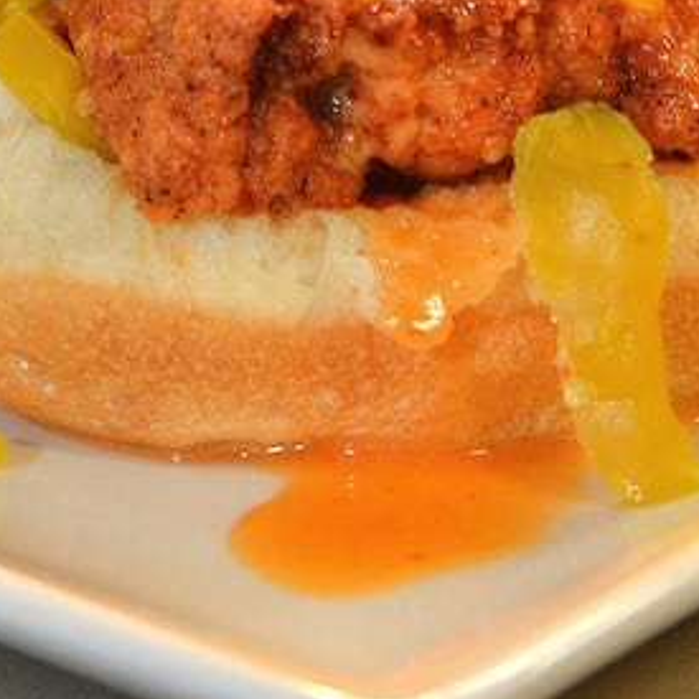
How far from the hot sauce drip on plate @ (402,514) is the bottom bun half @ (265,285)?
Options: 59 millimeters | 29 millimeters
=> 29 millimeters
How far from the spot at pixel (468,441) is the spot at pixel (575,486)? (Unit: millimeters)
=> 17 millimeters
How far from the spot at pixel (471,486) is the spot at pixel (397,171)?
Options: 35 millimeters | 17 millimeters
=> 35 millimeters
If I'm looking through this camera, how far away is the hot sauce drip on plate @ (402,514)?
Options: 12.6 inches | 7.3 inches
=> 12.6 inches
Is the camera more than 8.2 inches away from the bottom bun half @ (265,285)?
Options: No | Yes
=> Yes
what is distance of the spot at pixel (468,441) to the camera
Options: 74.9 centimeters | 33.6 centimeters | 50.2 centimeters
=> 33.6 centimeters
